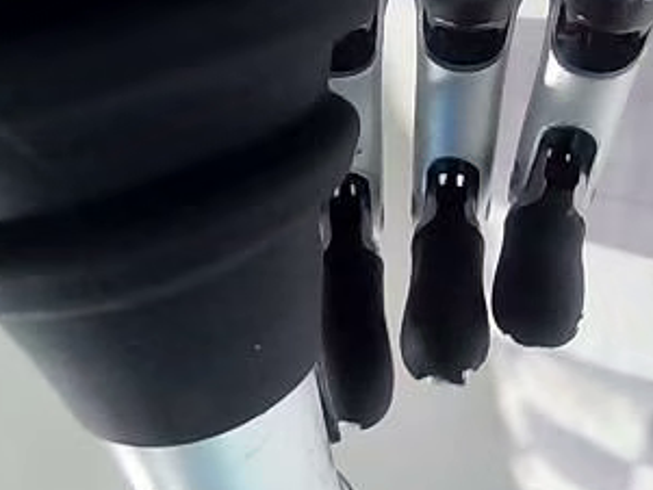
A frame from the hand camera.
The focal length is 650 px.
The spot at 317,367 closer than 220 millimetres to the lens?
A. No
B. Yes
B

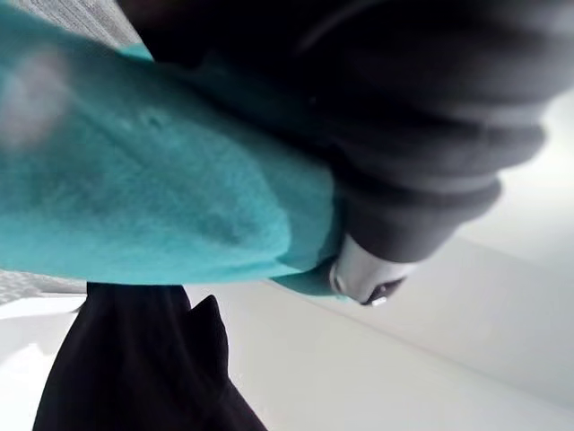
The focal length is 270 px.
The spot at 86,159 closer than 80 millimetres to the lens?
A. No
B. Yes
B

